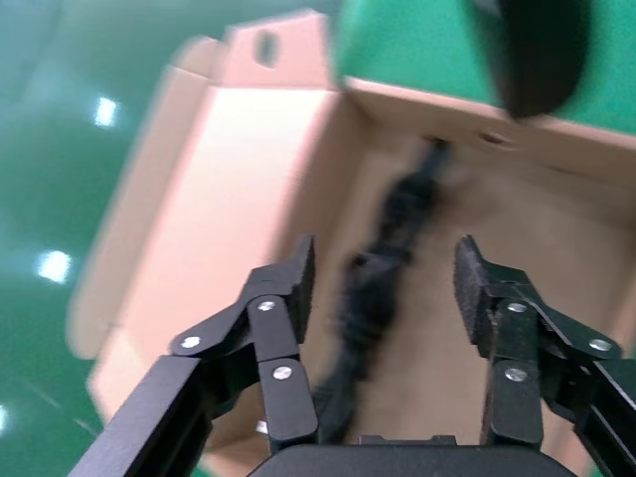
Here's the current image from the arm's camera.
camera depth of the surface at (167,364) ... 4 in
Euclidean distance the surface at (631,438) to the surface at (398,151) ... 8 in
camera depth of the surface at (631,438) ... 3 in
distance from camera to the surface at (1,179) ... 19 in
